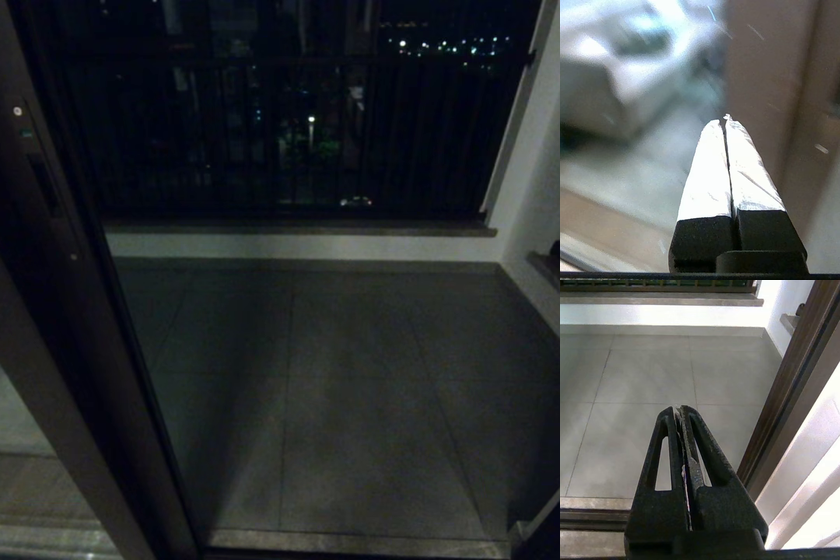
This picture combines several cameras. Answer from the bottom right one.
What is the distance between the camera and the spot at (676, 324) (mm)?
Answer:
2062mm.
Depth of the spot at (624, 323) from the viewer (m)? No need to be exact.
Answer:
2.02m.
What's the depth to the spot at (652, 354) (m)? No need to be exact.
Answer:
1.81m.
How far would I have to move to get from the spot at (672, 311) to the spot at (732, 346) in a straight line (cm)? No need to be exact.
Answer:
55cm.
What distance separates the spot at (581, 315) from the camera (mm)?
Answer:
1941mm.
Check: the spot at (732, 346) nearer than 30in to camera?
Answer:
No.
